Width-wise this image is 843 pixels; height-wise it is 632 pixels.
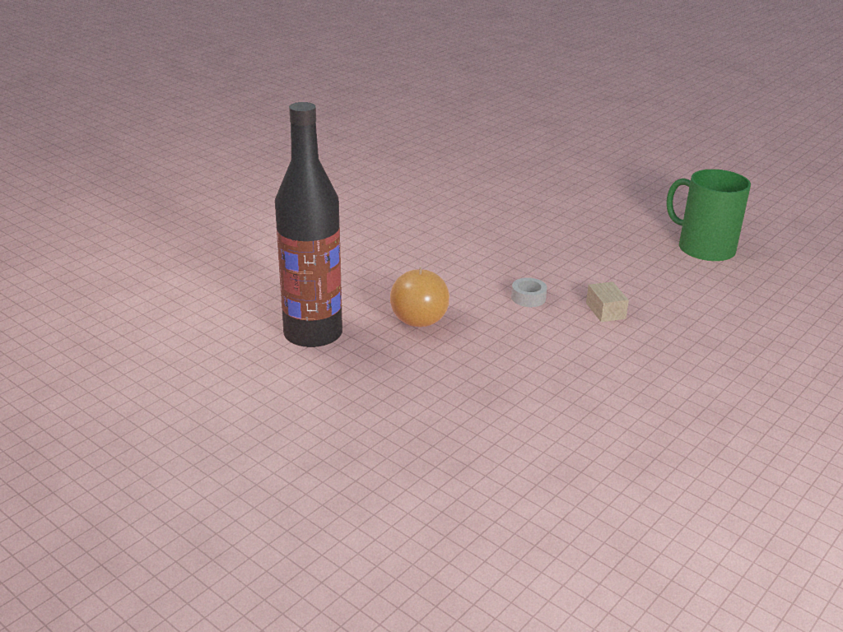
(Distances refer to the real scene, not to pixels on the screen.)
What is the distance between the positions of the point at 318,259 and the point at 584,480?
0.40m

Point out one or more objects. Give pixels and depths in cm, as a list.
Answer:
- bottle [308,239]: 112.7 cm

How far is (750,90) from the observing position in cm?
208.4

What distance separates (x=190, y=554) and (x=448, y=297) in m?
0.48

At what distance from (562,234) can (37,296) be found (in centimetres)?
76.7

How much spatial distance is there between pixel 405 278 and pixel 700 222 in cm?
47.0

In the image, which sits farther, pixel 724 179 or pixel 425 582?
pixel 724 179

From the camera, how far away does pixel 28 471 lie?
3.287 ft

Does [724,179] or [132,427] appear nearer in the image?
[132,427]

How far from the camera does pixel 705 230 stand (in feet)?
4.60

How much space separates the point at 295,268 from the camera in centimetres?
115.1

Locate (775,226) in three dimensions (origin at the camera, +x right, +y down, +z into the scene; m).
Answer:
(0.563, -0.142, 1.524)

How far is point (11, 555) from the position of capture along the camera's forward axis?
0.90 metres

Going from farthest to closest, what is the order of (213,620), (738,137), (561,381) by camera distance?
(738,137) → (561,381) → (213,620)

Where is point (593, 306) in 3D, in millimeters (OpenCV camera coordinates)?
(231, -13, 1288)

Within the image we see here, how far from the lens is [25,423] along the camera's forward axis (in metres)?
1.07

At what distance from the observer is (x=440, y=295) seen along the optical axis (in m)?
1.22

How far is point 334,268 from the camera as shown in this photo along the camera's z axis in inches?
45.99
